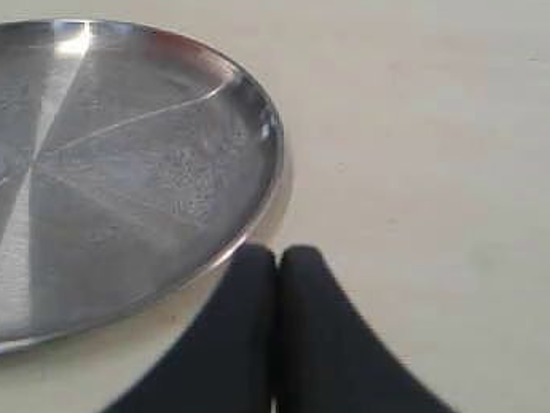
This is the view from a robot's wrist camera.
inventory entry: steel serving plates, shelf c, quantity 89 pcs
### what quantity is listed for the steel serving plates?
89 pcs

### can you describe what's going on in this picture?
a round, shiny metal tray or plate sits on a pale, cream-coloured surface, partly cut off by the left edge. two dark gripper fingers reach up from the bottom of the view, side by side. nothing else stands out on the surface.

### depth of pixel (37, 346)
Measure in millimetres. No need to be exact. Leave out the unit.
325

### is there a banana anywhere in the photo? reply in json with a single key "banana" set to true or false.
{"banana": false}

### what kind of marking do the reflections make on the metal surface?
they make light streaks that fan out from a point near the left edge.

